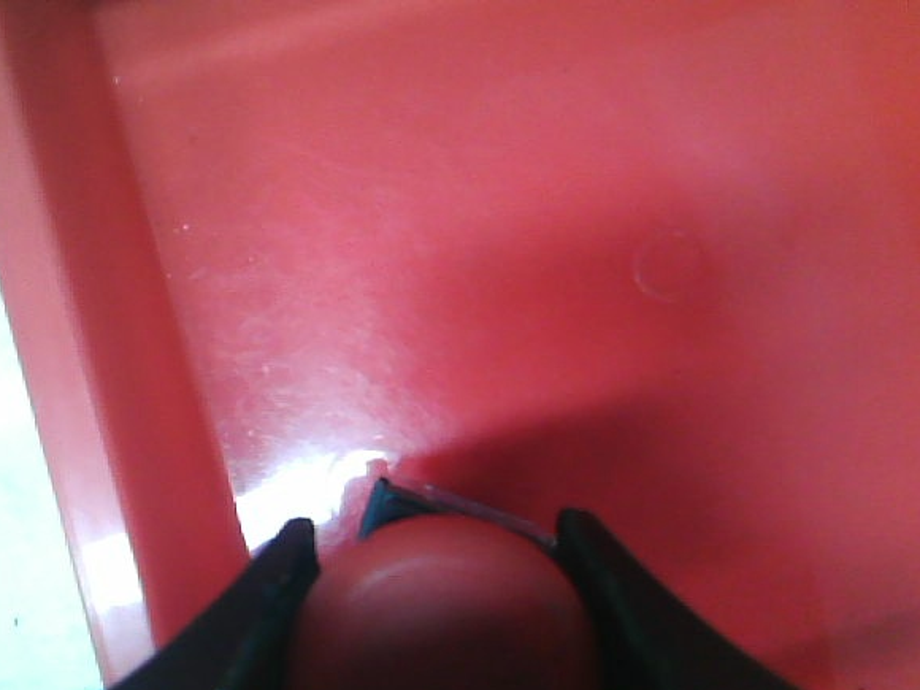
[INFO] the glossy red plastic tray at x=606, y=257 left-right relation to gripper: Right
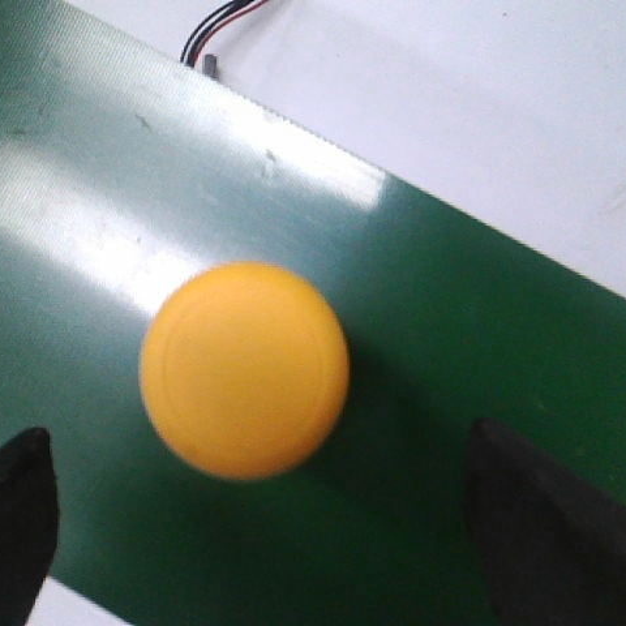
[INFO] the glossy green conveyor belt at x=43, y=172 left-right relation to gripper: Left
